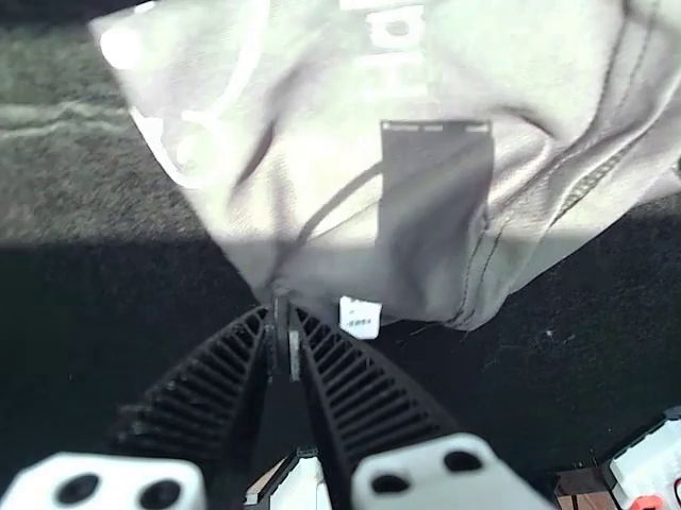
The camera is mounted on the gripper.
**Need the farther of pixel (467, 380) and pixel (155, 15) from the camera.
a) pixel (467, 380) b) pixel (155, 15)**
a) pixel (467, 380)

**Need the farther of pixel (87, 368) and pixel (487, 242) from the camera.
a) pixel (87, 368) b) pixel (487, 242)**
a) pixel (87, 368)

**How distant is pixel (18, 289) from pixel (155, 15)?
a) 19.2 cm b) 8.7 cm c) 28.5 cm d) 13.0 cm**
d) 13.0 cm

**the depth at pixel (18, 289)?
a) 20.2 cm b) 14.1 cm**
a) 20.2 cm

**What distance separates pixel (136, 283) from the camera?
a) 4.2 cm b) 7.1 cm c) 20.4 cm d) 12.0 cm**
c) 20.4 cm

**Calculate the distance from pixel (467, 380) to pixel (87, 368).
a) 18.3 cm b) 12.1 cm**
a) 18.3 cm

